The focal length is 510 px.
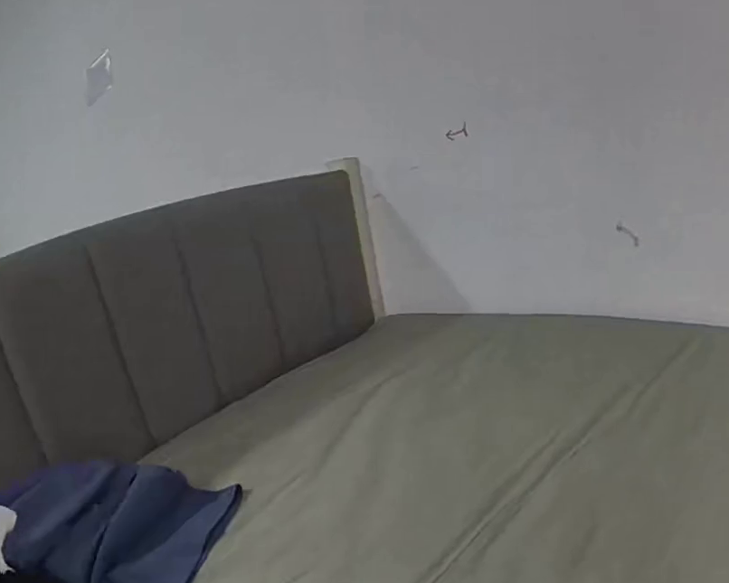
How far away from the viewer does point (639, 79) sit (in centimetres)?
81.5

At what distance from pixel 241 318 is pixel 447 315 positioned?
1.503 ft

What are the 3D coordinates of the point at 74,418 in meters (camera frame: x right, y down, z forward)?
(-0.421, 0.151, 0.660)

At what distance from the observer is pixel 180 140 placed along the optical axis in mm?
1589

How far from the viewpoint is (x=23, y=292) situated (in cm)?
62.8

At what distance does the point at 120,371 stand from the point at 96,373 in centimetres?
4.0

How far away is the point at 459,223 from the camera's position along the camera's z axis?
110.5 cm

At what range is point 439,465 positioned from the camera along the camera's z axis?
53.2 centimetres

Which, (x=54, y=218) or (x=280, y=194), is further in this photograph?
(x=54, y=218)

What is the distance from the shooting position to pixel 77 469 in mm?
621

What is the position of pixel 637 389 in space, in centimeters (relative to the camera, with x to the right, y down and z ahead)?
(36.5, 11.7, 61.6)

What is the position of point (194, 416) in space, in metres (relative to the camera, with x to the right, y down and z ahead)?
(-0.287, 0.193, 0.818)

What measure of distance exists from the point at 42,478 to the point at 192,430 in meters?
0.258

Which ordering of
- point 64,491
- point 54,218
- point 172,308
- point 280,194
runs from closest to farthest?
1. point 64,491
2. point 172,308
3. point 280,194
4. point 54,218

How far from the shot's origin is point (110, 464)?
627mm

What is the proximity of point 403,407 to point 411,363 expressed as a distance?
0.574ft

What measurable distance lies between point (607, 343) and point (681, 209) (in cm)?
29.9

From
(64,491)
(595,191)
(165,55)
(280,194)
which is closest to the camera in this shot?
(64,491)

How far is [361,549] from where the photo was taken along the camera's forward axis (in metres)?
0.418

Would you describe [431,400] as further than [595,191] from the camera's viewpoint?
No

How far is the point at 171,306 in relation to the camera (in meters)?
0.810

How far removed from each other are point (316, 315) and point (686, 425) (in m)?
0.744

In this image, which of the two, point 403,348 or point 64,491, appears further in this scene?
point 403,348
